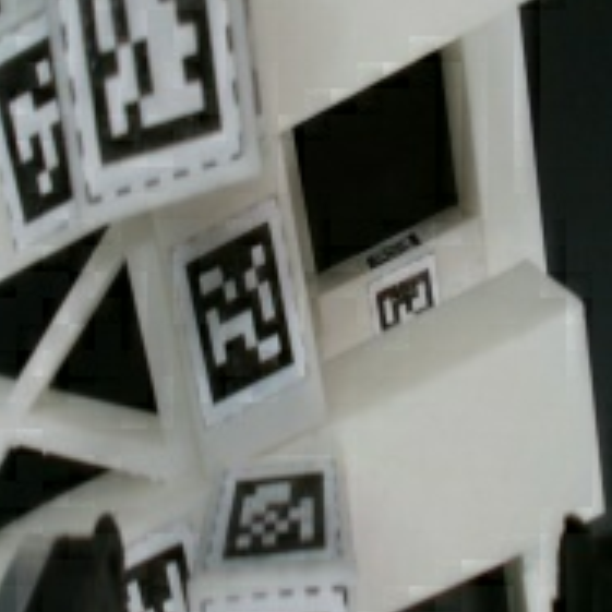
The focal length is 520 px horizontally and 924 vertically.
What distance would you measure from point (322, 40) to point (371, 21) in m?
0.011

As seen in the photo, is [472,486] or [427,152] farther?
[427,152]

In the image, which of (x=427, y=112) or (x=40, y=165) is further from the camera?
(x=427, y=112)

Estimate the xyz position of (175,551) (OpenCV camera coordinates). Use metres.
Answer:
(-0.032, 0.034, 0.129)

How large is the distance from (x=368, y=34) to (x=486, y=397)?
5.6 cm

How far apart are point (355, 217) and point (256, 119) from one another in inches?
5.30

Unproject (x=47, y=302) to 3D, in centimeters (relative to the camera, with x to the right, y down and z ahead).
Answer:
(-11.1, -0.1, 22.3)

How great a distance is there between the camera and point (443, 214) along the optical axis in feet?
0.708

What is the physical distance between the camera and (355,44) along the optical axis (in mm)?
115

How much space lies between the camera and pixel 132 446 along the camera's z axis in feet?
0.444

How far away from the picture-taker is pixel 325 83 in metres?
0.116

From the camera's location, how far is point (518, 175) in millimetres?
188

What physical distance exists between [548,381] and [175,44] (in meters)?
0.095

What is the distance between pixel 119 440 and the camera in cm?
13.6

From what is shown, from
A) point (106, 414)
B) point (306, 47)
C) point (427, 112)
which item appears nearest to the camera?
point (306, 47)

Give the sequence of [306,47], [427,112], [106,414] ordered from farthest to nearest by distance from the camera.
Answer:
[427,112] > [106,414] > [306,47]

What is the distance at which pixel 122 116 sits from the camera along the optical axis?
8.6 centimetres

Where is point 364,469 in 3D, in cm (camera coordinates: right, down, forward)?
(1.4, 2.2, 12.6)

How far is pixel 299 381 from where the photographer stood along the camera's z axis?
0.124 metres

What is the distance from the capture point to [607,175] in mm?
215

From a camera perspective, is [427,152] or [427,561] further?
[427,152]

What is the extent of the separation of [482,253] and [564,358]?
7.2 centimetres
